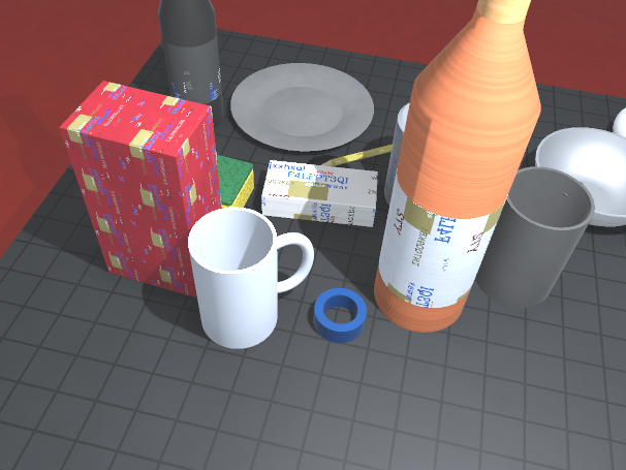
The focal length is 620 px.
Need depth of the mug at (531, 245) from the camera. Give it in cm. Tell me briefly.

52.7 cm or so.

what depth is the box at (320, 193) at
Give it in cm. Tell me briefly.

The depth is 64.1 cm.

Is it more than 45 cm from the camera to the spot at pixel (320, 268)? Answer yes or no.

Yes.

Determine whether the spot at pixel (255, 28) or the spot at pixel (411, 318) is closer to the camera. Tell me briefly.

The spot at pixel (411, 318) sits closer.

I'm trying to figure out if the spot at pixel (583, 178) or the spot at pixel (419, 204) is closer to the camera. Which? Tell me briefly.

The spot at pixel (419, 204) is in front.

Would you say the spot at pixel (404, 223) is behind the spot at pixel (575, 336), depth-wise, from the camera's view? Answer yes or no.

No.

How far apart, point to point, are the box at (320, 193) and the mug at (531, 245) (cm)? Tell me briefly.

About 21.9 cm.

